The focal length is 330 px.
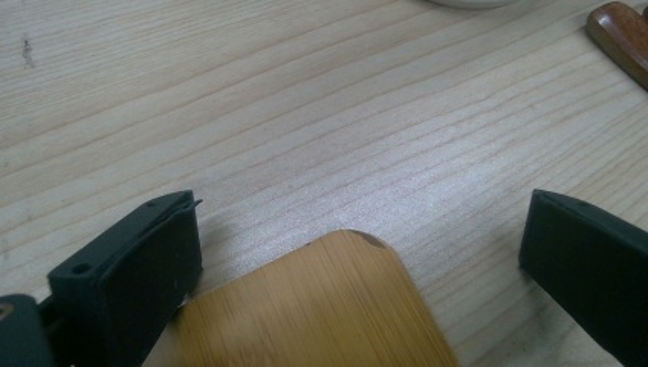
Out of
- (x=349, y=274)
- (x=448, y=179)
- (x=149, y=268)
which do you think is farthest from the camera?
(x=448, y=179)

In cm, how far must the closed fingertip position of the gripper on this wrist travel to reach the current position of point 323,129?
2.8

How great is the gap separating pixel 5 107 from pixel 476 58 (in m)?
0.173

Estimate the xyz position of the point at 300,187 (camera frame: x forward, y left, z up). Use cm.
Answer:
(10.6, 0.8, -0.1)

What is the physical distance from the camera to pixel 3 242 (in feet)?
0.327

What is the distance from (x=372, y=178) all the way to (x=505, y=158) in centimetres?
4.5

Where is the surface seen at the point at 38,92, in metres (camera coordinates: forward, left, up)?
(0.120, 0.104, 0.033)

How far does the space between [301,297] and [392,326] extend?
0.077 feet

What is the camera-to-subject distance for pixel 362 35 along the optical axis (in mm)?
130

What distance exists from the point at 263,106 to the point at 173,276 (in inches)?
2.65

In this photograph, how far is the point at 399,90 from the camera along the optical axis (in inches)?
4.72

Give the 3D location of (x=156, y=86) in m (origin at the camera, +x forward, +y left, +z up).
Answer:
(0.121, 0.061, 0.036)

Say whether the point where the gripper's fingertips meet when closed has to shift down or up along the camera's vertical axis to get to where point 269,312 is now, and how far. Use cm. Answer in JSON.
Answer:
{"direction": "down", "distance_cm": 2.5}

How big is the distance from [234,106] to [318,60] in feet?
0.119

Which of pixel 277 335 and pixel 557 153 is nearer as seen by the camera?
pixel 277 335

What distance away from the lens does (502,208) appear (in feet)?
0.340

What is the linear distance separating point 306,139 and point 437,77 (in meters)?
0.055

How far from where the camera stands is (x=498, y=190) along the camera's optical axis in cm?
10.6

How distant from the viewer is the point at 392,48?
12.7 cm

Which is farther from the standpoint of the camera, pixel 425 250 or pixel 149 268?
pixel 425 250

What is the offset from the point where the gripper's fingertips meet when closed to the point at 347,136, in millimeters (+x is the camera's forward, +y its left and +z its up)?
(0, 2, 23)

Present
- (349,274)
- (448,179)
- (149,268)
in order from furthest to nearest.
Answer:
1. (448,179)
2. (349,274)
3. (149,268)

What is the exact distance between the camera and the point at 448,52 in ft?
0.415

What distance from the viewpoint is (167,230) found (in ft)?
0.226

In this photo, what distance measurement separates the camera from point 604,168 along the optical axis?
0.355 feet

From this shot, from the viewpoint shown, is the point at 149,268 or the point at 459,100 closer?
the point at 149,268

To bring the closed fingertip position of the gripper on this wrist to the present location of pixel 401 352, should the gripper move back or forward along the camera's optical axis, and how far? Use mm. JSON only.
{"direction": "back", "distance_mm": 34}
